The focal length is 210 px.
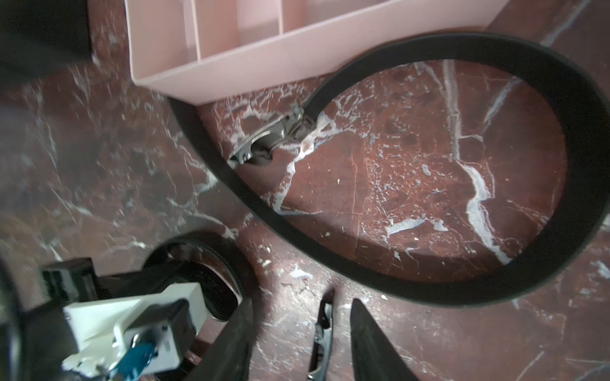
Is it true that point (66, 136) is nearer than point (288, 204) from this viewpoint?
No

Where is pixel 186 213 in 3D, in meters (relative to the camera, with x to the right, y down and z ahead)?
(-0.143, 0.031, 0.271)

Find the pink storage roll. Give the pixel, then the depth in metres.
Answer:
[264,65], 0.178 metres

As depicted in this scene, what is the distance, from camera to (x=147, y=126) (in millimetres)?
283

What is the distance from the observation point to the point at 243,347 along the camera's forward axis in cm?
8.0

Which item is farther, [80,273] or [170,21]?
[170,21]

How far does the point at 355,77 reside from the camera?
0.616 feet

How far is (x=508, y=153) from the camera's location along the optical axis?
168mm

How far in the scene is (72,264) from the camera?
0.542 feet

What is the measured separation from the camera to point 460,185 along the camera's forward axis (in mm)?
179

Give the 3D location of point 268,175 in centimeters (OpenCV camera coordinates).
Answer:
(-3.4, -1.2, 23.3)

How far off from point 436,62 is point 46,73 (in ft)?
1.779

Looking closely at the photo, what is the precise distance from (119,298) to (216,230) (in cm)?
11.0

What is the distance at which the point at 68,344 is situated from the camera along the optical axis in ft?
0.507

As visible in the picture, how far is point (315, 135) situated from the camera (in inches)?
8.43

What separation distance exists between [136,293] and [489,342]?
0.302 m

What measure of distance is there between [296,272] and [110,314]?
0.503 feet

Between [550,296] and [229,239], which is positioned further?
[229,239]
